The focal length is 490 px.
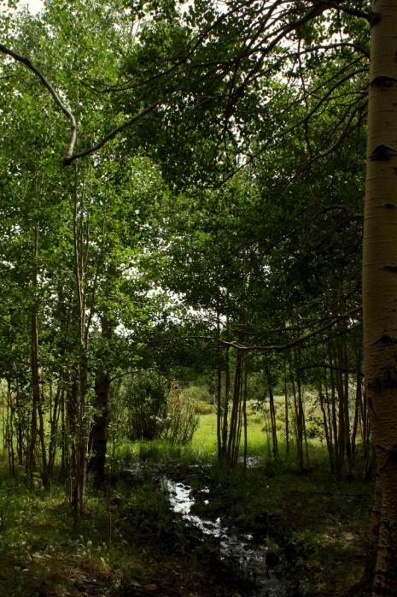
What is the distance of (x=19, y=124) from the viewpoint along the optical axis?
7626mm

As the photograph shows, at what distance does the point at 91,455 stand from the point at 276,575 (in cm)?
327

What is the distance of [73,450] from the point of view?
7.55 meters

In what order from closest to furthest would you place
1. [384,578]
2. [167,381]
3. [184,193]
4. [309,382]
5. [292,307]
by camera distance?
1. [384,578]
2. [184,193]
3. [292,307]
4. [309,382]
5. [167,381]

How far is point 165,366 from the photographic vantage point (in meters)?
11.9

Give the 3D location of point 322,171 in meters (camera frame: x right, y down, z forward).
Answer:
(1.32, -1.35, 5.43)

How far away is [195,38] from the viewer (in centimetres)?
406

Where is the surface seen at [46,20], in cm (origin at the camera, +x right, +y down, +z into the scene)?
(-268, -485, 896)

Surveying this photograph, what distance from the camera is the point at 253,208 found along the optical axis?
6424 millimetres

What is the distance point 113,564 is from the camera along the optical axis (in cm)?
587

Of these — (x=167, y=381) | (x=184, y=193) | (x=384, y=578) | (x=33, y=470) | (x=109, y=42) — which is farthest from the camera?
(x=167, y=381)

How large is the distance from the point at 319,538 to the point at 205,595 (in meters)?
2.04

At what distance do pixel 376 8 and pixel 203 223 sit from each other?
17.7ft

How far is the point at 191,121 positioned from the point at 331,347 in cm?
796

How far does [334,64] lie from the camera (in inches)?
282

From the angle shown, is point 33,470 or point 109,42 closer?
point 109,42

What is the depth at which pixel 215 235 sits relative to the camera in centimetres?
823

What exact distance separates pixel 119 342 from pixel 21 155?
330 centimetres

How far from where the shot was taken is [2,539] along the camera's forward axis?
570 centimetres

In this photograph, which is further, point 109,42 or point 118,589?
point 109,42

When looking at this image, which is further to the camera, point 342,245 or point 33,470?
point 33,470

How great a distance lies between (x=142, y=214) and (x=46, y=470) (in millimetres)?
5171

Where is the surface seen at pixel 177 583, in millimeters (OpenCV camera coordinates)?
(-257, 3453, 5714)
